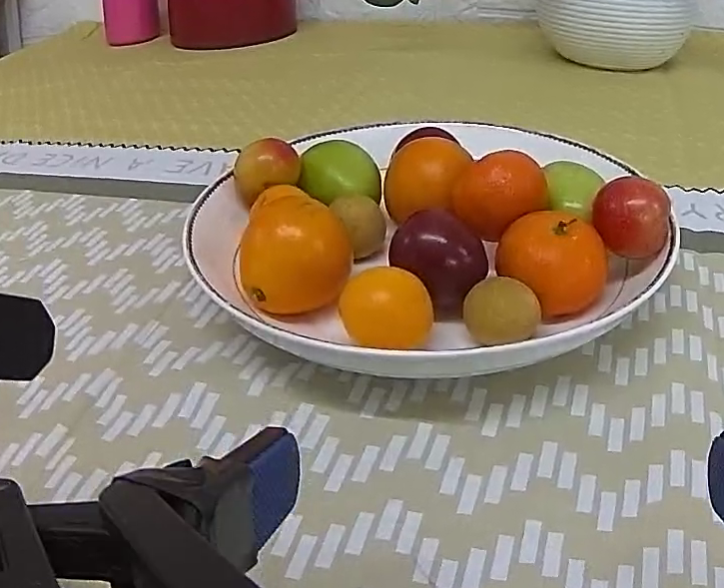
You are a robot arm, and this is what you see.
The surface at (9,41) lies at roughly 89.8cm from the camera.
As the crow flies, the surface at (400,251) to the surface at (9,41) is 86.9cm.
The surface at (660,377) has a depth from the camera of 25.0cm.
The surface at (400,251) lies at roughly 26.9cm from the camera.
